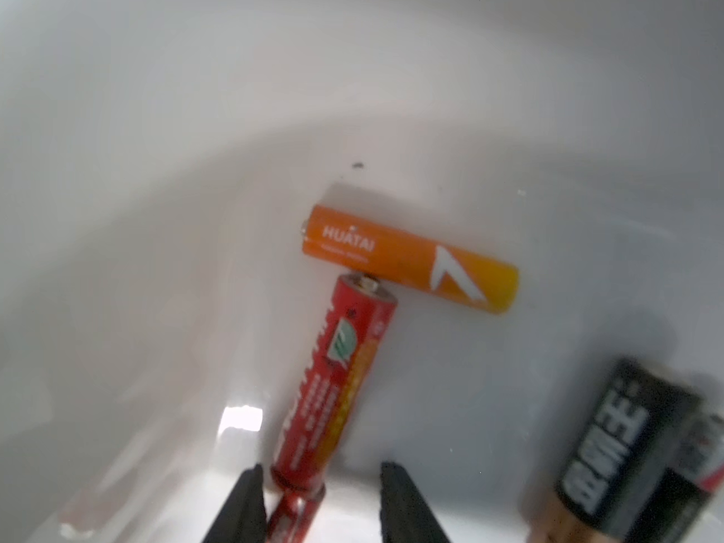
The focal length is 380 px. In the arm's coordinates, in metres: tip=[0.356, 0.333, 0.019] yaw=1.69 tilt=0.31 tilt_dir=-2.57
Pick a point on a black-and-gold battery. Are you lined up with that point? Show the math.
Black-and-gold battery: at (606, 460)
Where the gripper would land: (313, 480)
Error right in the image ~ 0.065 m
Error up in the image ~ 0.013 m
Image right, in the arm's axes = (cos(yaw), sin(yaw)) = (cos(1.69), sin(1.69)) = (-0.119, 0.993)
Image up, in the arm's axes = (-sin(yaw), cos(yaw)) = (-0.993, -0.119)
Move = error right * image right + error up * image up = 0.065 * (-0.119, 0.993) + 0.013 * (-0.993, -0.119) = (-0.021, 0.063) m
Target = tip + move = (0.356, 0.333) + (-0.021, 0.063) = (0.335, 0.396) m
Distance to move = sqrt((-0.021)**2 + 0.063**2) = 0.066 m
Lined up (within 0.02 m)? 0.066 >= 0.02, so no
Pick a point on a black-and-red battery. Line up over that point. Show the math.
Black-and-red battery: at (684, 500)
Where the gripper would land: (313, 480)
Error right in the image ~ 0.081 m
Error up in the image ~ 0.005 m, ignoring height (the point only appears below the landing spot because of the viewpoint)
Image right, in the arm's axes = (cos(yaw), sin(yaw)) = (cos(1.69), sin(1.69)) = (-0.119, 0.993)
Image up, in the arm's axes = (-sin(yaw), cos(yaw)) = (-0.993, -0.119)
Move = error right * image right + error up * image up = 0.081 * (-0.119, 0.993) + 0.005 * (-0.993, -0.119) = (-0.015, 0.080) m
Target = tip + move = (0.356, 0.333) + (-0.015, 0.080) = (0.341, 0.413) m
Distance to move = sqrt((-0.015)**2 + 0.080**2) = 0.081 m
Already lined up (within 0.02 m)? 0.081 >= 0.02, so no
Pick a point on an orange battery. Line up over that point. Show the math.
Orange battery: at (409, 263)
Where the gripper would land: (313, 480)
Error right in the image ~ 0.020 m
Error up in the image ~ 0.053 m
Image right, in the arm's axes = (cos(yaw), sin(yaw)) = (cos(1.69), sin(1.69)) = (-0.119, 0.993)
Image up, in the arm's axes = (-sin(yaw), cos(yaw)) = (-0.993, -0.119)
Move = error right * image right + error up * image up = 0.020 * (-0.119, 0.993) + 0.053 * (-0.993, -0.119) = (-0.055, 0.014) m
Target = tip + move = (0.356, 0.333) + (-0.055, 0.014) = (0.301, 0.347) m
Distance to move = sqrt((-0.055)**2 + 0.014**2) = 0.057 m
Already lined up (within 0.02 m)? 0.057 >= 0.02, so no
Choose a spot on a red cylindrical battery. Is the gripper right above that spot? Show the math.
Red cylindrical battery: at (328, 379)
Where the gripper would land: (313, 480)
Error right in the image ~ 0.003 m
Error up in the image ~ 0.029 m
Image right, in the arm's axes = (cos(yaw), sin(yaw)) = (cos(1.69), sin(1.69)) = (-0.119, 0.993)
Image up, in the arm's axes = (-sin(yaw), cos(yaw)) = (-0.993, -0.119)
Move = error right * image right + error up * image up = 0.003 * (-0.119, 0.993) + 0.029 * (-0.993, -0.119) = (-0.029, 0.000) m
Target = tip + move = (0.356, 0.333) + (-0.029, 0.000) = (0.327, 0.333) m
Distance to move = sqrt((-0.029)**2 + 0.000**2) = 0.029 m
Lined up (within 0.02 m)? 0.029 >= 0.02, so no
